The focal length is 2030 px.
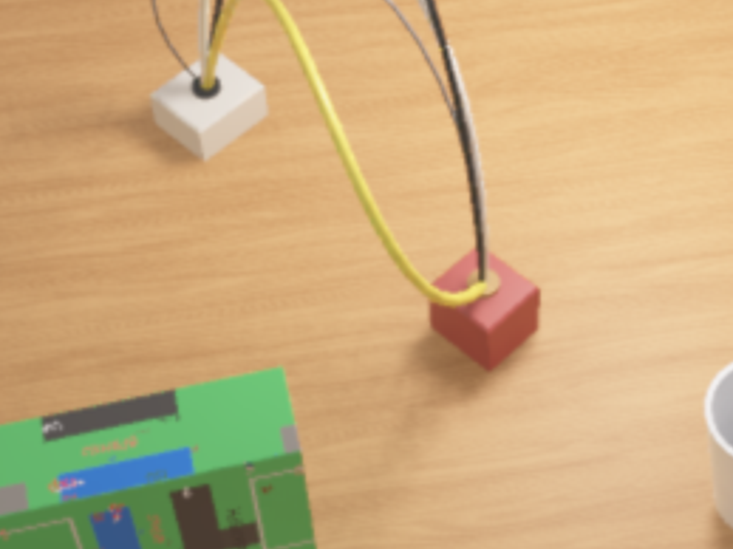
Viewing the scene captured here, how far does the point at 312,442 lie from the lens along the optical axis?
1.380 metres

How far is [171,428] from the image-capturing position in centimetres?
113.1

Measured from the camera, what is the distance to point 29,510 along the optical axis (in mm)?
1107

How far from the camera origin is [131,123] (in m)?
1.562

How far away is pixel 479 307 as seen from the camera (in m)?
1.375

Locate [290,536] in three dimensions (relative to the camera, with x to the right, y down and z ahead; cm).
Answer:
(-4.3, 15.0, 118.4)

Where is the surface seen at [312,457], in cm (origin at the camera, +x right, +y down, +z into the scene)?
(-3.5, 12.1, 137.3)

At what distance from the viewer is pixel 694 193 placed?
1.488 meters

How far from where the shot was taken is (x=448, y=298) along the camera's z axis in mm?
1310

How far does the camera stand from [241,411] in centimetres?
113.4

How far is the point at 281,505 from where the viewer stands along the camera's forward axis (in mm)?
1155
